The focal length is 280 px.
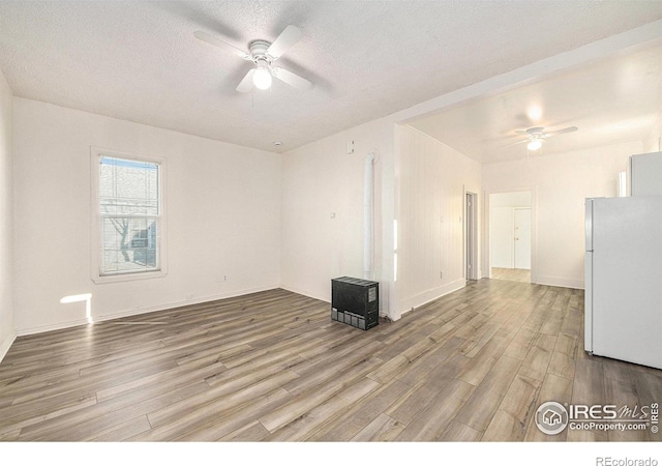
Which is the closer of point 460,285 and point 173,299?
point 173,299

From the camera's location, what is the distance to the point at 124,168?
4.20 metres

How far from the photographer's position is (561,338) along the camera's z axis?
329 centimetres

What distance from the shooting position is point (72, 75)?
2.87 meters

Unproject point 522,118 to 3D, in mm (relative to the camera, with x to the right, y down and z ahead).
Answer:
(2740, -1632, 4012)

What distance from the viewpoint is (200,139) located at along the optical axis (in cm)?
484

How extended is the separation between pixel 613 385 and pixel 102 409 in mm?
3978

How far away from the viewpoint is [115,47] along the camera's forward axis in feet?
7.93

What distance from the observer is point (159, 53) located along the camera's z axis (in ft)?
8.21

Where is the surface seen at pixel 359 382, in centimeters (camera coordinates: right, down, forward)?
(24, 127, 238)

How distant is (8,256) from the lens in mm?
3146

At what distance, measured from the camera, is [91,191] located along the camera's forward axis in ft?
12.7

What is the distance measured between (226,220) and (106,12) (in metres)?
3.45

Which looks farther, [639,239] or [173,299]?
[173,299]

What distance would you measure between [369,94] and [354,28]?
45.5 inches

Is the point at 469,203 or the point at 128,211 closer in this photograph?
the point at 128,211

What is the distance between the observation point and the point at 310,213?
5.30 meters

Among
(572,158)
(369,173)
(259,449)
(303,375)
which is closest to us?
(259,449)

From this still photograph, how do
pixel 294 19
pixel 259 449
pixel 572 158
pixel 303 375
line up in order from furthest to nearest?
pixel 572 158
pixel 303 375
pixel 294 19
pixel 259 449

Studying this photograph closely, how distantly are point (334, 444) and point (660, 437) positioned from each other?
1.99 meters

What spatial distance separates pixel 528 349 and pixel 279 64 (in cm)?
387

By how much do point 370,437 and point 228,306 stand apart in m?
3.49

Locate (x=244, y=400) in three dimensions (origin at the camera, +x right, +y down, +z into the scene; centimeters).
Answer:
(-66, 127, 213)
